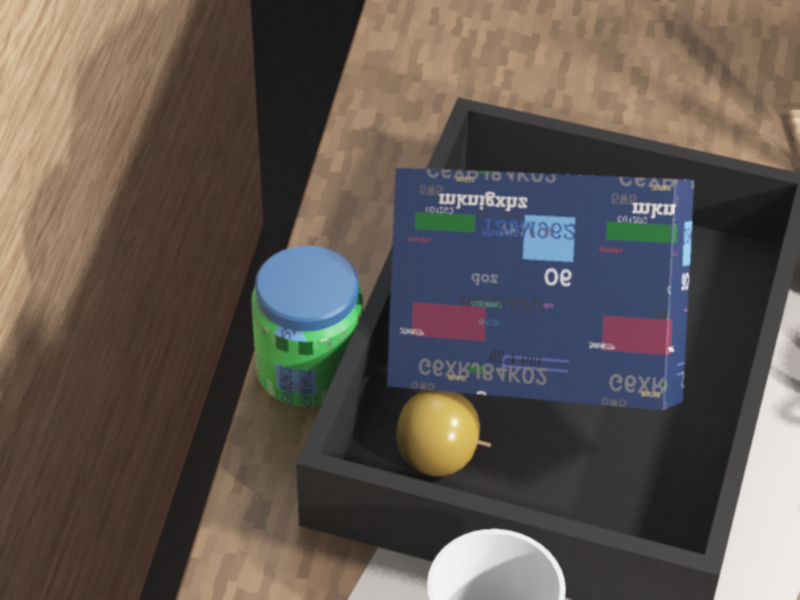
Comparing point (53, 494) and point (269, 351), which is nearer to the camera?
point (269, 351)

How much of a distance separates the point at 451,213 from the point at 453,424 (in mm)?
152

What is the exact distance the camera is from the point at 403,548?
4.469ft

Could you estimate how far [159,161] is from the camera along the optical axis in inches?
81.76

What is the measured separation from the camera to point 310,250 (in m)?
1.427

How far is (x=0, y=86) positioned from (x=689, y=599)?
68.4 centimetres

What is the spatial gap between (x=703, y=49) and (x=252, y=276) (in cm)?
104.3

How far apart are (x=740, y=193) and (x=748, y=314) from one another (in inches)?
3.98

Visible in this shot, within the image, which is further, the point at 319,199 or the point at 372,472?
the point at 319,199

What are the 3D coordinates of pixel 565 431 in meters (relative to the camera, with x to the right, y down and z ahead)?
(0.125, 0.100, 1.440)

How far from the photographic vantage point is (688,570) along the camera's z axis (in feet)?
4.187

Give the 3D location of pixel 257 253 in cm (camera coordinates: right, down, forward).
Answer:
(-20.0, -6.5, 267.6)

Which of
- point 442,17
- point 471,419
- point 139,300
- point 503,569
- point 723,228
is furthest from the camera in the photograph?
point 139,300

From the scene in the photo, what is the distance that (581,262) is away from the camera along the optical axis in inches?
52.53

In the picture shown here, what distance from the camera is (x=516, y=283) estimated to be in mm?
1353

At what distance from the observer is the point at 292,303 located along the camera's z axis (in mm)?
1391

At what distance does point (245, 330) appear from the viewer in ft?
8.465
